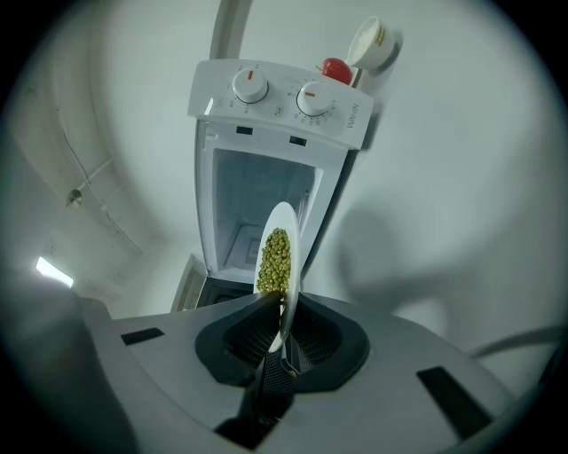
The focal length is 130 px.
[INFO] range offset the surface at (185, 171) behind the surface at (288, 113): 100.7 centimeters
[INFO] closest between the surface at (177, 253) and the surface at (327, 311): The surface at (327, 311)
[INFO] more remote of the surface at (175, 213) and the surface at (322, 121): The surface at (175, 213)
[INFO] the surface at (240, 277) camera depth: 32.2 centimeters
[INFO] the surface at (288, 113) / the surface at (175, 213) distance: 215.4 centimeters
